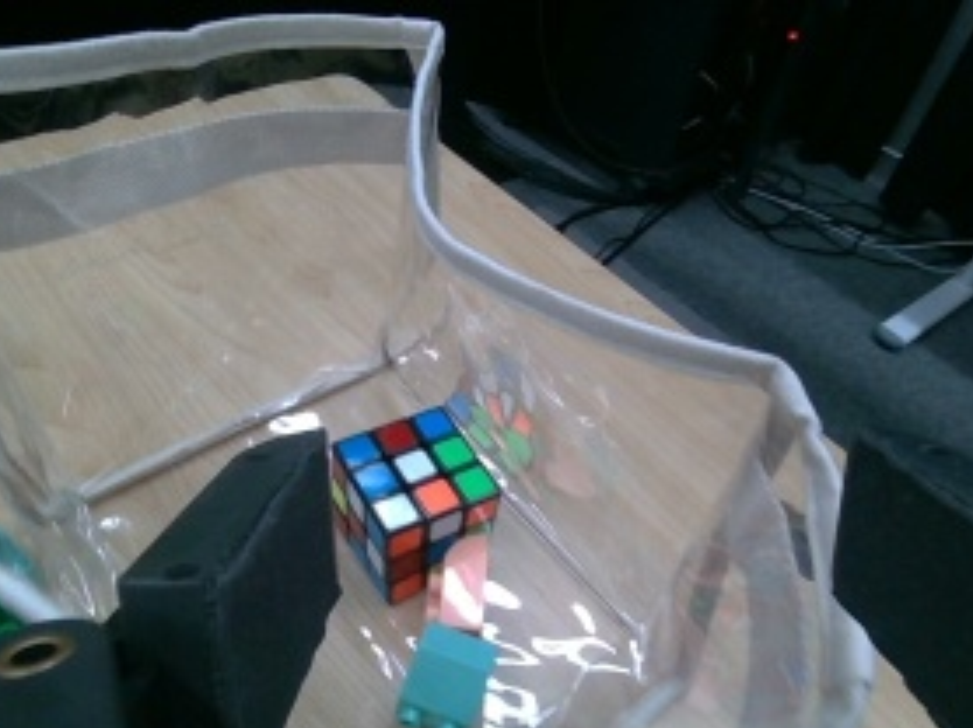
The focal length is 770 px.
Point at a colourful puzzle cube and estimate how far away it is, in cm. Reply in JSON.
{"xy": [414, 502], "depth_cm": 32.1}
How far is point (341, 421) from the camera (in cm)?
41.3
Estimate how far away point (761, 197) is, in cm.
193.6
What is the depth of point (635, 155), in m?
1.713
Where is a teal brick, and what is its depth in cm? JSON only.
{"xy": [449, 687], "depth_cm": 30.1}
